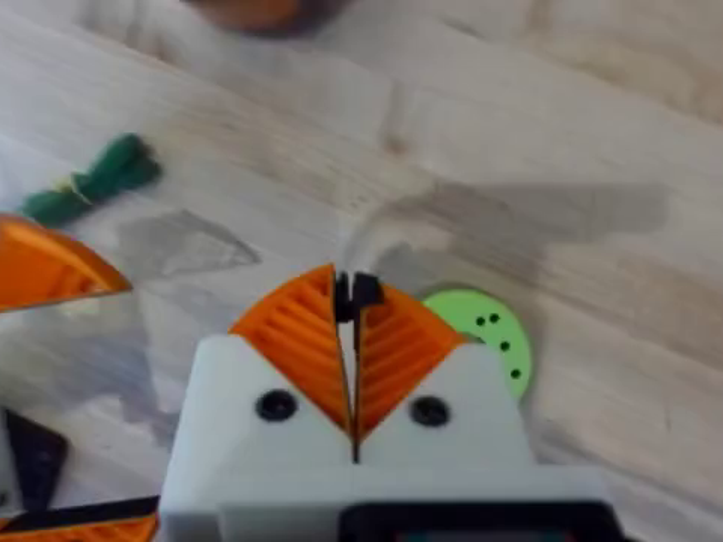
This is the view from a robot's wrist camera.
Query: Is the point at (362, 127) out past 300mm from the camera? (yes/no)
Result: yes
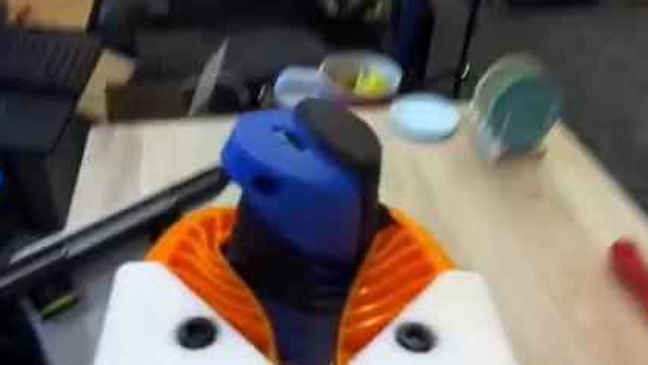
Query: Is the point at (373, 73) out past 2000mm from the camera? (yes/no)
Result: no
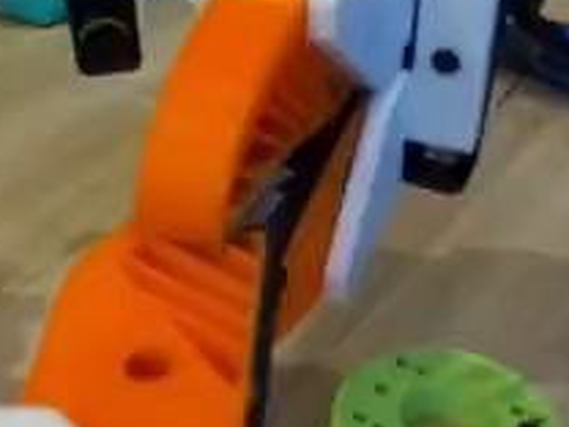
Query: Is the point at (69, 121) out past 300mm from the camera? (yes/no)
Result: yes
